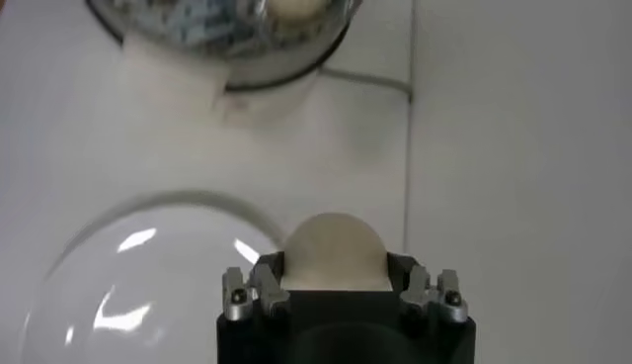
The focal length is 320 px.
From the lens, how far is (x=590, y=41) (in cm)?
62.8

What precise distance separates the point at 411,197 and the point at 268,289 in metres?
0.382

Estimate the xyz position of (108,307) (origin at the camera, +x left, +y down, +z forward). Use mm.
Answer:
(250, 146, 379)

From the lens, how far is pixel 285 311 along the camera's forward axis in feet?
0.490

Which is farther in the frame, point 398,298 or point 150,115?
point 150,115

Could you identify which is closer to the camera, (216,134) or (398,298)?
(398,298)

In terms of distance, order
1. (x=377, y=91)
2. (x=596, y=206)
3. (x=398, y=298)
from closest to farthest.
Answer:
(x=398, y=298) → (x=377, y=91) → (x=596, y=206)

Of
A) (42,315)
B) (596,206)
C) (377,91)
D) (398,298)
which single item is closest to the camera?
(398,298)

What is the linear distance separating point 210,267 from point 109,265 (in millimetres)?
116

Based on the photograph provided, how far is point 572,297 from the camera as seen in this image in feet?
1.794

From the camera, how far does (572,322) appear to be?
0.539 metres

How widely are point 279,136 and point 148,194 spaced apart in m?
0.188

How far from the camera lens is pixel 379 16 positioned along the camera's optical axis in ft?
1.746

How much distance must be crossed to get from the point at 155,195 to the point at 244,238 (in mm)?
125

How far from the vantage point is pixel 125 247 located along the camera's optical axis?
39.0 cm

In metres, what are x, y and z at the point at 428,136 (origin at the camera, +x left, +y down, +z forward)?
(-0.174, -0.074, 0.518)

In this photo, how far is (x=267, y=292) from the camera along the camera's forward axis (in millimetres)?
158

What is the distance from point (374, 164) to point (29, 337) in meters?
0.474

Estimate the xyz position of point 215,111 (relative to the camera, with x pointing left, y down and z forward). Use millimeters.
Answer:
(144, -100, 447)

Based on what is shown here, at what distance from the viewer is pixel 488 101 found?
0.552 m

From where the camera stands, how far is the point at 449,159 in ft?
1.696

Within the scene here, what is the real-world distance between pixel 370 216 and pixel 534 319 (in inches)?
12.80
